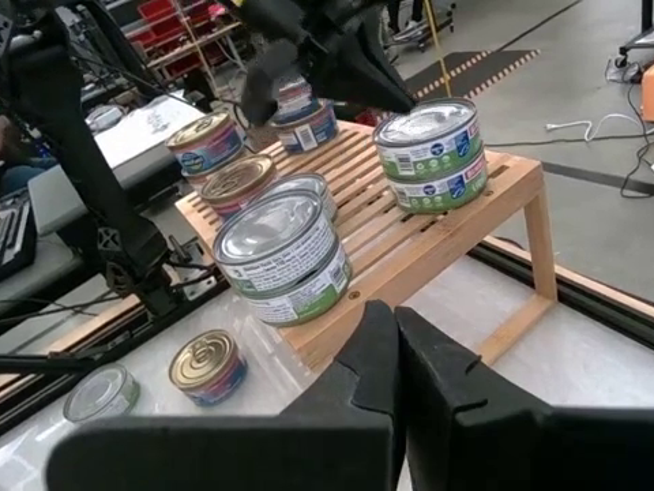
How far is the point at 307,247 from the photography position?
0.988 ft

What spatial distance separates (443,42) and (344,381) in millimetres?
4854

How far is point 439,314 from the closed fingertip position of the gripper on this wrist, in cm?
41.6

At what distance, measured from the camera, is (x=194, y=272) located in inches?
30.05

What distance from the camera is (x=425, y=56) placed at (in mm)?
4143

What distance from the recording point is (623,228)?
1.603m

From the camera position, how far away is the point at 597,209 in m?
1.743

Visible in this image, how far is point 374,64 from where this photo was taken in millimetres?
347

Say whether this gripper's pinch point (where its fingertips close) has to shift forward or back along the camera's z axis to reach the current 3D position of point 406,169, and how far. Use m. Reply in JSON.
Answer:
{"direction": "forward", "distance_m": 0.234}

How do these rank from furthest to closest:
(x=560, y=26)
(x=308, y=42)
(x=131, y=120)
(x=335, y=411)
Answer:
(x=560, y=26), (x=131, y=120), (x=308, y=42), (x=335, y=411)

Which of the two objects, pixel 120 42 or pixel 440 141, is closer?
pixel 440 141

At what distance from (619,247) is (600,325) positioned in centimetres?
138.5

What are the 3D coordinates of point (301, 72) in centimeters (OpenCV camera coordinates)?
(-1.8, -12.9, 33.2)

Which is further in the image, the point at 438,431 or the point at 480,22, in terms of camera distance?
the point at 480,22

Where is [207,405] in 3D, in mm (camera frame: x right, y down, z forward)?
(-140, 189, 528)

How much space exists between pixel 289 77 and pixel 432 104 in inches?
5.36

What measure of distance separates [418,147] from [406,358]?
10.71 inches

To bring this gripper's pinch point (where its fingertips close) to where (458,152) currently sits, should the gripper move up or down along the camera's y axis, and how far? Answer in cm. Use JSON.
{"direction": "up", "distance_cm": 9.1}

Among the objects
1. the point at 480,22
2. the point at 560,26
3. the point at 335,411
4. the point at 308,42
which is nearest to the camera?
the point at 335,411

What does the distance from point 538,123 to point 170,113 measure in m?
2.094

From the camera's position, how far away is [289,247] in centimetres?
29.3

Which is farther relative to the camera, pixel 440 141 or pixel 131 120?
pixel 131 120

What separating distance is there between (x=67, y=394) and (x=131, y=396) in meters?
0.150

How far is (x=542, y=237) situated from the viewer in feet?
1.319

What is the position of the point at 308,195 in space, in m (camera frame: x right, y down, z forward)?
(-0.013, -0.036, 0.324)

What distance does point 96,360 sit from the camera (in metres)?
0.662

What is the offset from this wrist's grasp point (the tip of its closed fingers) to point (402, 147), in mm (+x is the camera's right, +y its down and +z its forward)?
(41, -93, 225)
